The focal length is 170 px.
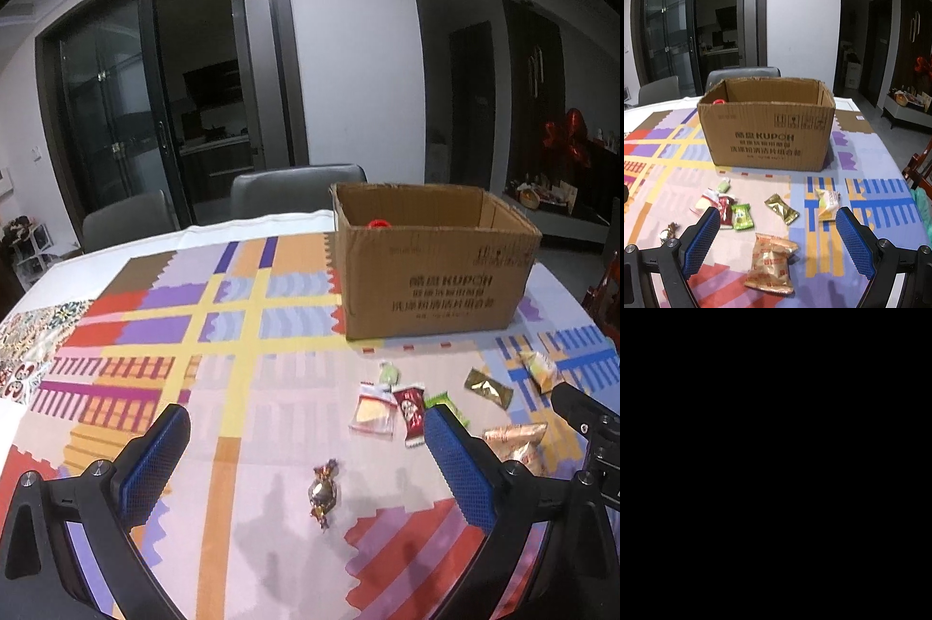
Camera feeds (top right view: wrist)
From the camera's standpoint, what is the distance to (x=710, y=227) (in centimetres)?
9.0

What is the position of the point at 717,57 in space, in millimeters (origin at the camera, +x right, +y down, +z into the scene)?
(-1255, -2032, 2896)

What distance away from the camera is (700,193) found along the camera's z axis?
29.4cm

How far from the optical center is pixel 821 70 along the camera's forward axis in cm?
128.8

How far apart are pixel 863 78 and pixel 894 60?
124.1 centimetres

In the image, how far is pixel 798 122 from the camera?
0.258m

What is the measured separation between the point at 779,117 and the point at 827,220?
0.186 meters

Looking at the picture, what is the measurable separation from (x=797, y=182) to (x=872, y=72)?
3187 mm

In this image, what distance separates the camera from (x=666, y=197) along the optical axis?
0.280m

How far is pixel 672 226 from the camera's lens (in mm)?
222

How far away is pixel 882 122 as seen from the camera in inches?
81.79

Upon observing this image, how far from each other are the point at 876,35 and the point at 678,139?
3.384 metres

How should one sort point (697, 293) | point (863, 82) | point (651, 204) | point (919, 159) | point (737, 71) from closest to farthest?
point (697, 293) → point (651, 204) → point (919, 159) → point (737, 71) → point (863, 82)

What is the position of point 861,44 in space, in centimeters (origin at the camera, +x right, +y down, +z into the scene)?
(178.8, -238.7, 268.2)

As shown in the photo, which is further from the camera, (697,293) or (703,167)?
(703,167)

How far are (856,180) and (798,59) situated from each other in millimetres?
1261

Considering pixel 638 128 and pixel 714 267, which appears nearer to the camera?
pixel 714 267

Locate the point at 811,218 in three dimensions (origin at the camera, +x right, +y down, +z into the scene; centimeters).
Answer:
(5.7, 10.6, 25.8)

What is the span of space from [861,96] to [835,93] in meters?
0.595

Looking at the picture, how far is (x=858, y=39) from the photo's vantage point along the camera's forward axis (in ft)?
8.732

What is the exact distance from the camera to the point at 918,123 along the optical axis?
6.118 ft

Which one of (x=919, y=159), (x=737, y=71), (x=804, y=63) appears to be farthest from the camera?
(x=804, y=63)

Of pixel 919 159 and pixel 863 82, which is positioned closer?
pixel 919 159
